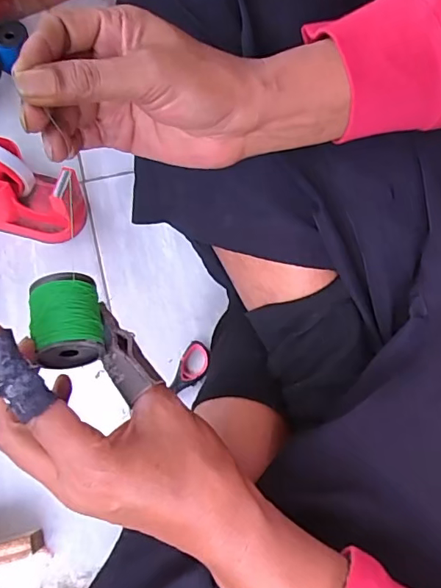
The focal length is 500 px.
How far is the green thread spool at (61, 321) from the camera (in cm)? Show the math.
Edges: (66, 272), (66, 369)
Real size ~ 6.1 cm
Size in the image = 369 - 272 = 97 px
Distance = focal length * real size / size in the image = 500 * 6.1 / 97 = 31.4 cm
